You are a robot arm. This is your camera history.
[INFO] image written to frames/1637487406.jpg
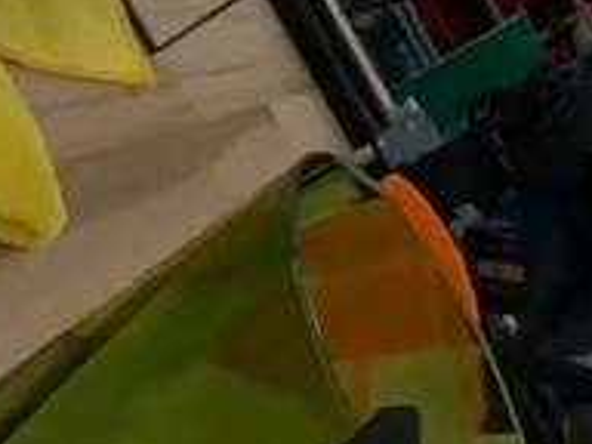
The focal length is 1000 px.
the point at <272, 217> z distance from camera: 7 inches
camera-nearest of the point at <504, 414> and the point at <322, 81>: The point at <504, 414>
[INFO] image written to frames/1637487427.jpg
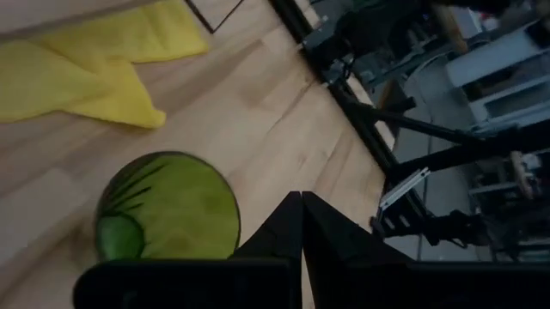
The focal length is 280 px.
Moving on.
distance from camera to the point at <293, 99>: 23 inches
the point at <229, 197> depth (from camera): 8 inches
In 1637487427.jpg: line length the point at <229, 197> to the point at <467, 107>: 237 inches
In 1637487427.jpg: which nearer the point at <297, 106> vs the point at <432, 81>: The point at <297, 106>
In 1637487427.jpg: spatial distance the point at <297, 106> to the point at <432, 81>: 188 inches
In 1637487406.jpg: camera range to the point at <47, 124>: 17 inches
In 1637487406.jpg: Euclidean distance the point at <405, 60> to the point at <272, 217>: 161 inches
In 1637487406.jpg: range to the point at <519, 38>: 150 inches
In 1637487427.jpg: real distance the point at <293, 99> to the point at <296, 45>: 6 inches
